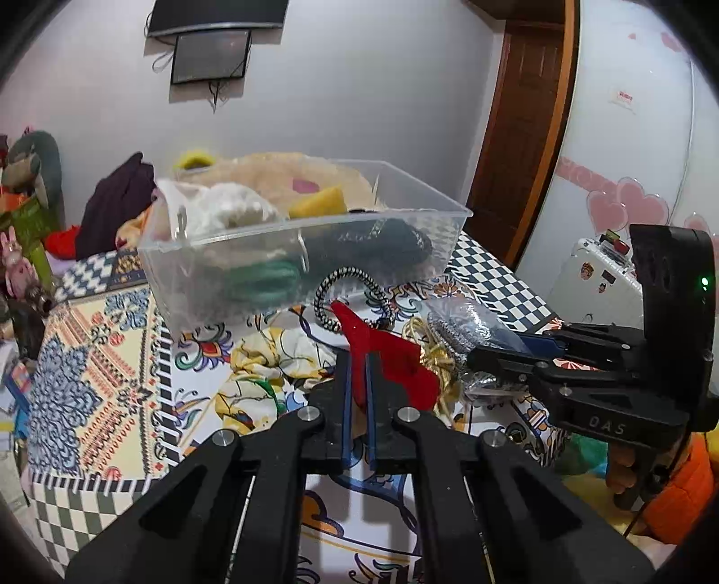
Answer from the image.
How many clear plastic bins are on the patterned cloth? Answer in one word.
One
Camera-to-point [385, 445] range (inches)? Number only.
2.7
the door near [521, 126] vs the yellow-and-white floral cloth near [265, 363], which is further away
door
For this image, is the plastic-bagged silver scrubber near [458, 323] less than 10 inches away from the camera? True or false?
true
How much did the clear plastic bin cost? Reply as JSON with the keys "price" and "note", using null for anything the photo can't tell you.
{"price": null, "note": "The photo doesn't show what the bin cost."}
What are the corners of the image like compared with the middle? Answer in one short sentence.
The corners are dark, while the middle is brighter.
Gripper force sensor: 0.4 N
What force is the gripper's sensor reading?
It reads 0.4 N.
